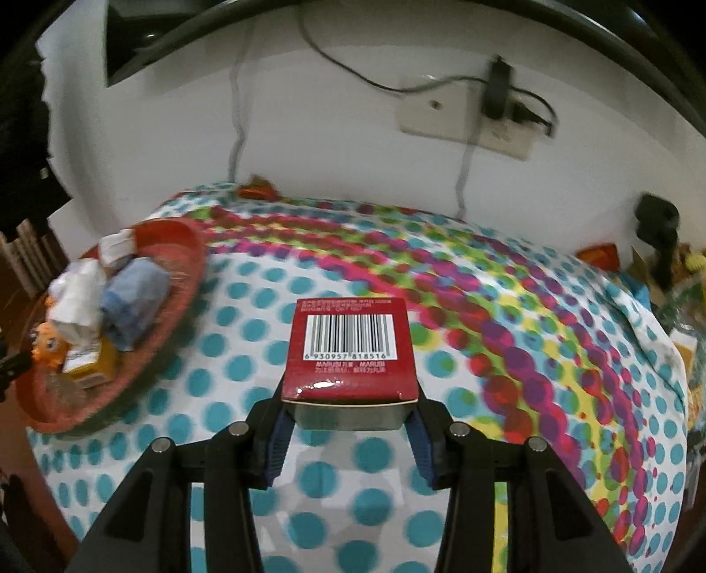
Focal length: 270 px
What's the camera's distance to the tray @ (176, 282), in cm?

Maybe 26.5cm.

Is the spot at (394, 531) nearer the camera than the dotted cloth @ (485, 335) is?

yep

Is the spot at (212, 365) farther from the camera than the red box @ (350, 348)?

yep

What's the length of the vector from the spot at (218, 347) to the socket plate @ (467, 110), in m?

Somewhere around 0.369m.

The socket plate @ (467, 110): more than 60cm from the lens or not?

nope

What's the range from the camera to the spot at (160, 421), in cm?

The camera is 15.6cm from the spot at (160, 421).

